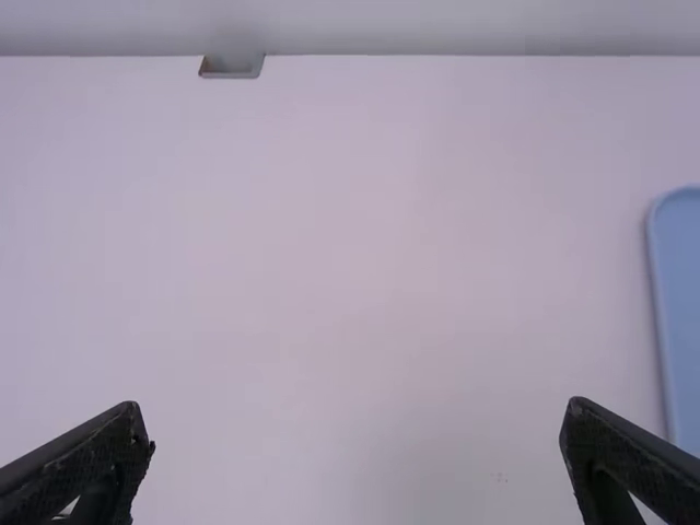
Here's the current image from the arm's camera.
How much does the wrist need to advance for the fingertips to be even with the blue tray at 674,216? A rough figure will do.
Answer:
9 in
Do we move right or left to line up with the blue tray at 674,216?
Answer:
right
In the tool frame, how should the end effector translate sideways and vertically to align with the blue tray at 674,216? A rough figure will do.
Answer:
right by 9 in; down by 1 in
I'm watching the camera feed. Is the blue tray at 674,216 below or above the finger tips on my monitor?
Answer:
above
